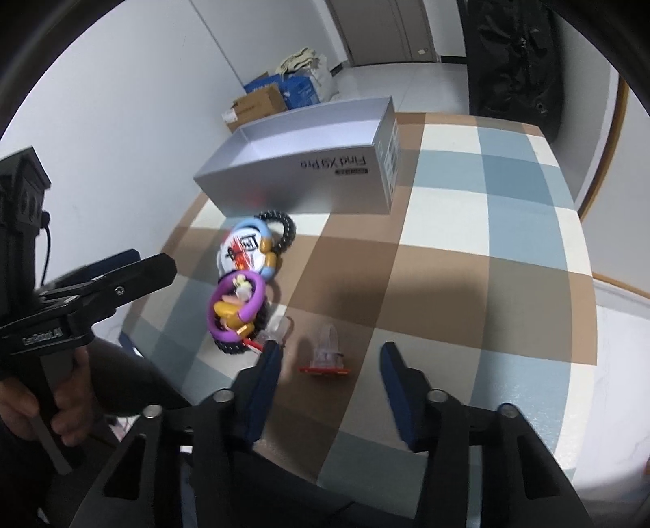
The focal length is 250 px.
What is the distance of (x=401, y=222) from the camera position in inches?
7.09

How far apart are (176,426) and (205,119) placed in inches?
51.45

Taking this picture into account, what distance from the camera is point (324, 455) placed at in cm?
11.6

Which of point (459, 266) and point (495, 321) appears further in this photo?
point (459, 266)

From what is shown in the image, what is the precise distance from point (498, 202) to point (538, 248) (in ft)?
0.167

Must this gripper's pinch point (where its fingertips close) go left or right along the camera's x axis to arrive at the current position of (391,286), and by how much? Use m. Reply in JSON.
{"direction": "right", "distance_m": 0.037}

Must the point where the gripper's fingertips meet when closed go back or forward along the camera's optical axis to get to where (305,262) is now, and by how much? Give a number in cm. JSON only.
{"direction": "forward", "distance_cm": 6.0}

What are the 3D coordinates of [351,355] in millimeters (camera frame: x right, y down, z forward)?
(11, 43, 143)

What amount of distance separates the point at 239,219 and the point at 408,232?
175 millimetres

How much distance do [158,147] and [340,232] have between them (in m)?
1.073

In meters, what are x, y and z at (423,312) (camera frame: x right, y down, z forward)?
(0.054, 0.018, 0.141)

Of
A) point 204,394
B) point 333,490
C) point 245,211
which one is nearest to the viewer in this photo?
point 333,490

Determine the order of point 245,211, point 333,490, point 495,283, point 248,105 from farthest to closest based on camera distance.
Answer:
point 248,105, point 245,211, point 495,283, point 333,490

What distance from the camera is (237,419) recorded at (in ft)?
0.221

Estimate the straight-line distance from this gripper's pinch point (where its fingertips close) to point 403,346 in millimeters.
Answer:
40

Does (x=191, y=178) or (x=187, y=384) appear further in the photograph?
(x=191, y=178)

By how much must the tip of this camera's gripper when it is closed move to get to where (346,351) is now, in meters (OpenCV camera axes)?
(0.008, 0.005, 0.015)

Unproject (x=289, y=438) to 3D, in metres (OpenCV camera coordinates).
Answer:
(-0.025, 0.093, 0.126)

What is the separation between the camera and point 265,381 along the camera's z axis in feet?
0.292

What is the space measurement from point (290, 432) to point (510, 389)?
12.8 centimetres

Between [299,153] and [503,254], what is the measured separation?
0.156 metres

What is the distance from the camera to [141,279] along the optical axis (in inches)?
4.09

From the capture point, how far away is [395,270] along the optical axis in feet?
0.529

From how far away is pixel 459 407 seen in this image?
67 mm

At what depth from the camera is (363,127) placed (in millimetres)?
215

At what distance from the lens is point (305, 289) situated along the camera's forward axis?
17.7 centimetres
